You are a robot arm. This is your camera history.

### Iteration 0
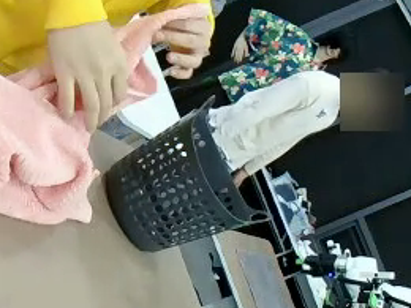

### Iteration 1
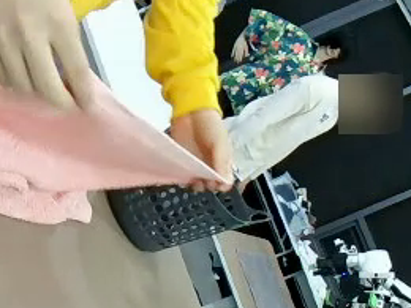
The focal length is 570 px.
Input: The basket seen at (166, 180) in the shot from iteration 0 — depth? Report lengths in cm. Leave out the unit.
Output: 100.0
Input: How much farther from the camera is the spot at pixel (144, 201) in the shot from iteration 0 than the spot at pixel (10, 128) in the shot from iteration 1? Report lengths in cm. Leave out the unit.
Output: 35.7
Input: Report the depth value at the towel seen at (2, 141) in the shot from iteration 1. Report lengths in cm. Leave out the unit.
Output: 66.4
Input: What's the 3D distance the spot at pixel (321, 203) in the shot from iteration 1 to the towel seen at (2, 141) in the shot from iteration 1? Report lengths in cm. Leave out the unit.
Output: 461.3
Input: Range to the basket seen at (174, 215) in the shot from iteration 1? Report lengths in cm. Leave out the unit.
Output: 102.1
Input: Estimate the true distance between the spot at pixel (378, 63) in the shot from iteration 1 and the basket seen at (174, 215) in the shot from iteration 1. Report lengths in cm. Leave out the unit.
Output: 453.9
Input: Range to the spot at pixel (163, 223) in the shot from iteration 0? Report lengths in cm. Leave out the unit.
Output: 102.9
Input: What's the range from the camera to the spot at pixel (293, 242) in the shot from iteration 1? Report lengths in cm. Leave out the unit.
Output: 433.0
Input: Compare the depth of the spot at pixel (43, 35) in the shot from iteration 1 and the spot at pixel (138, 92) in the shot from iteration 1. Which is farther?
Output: spot at pixel (138, 92) in the shot from iteration 1
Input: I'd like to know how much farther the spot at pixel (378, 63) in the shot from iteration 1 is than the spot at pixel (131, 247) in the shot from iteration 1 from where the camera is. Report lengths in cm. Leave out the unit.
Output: 409.0
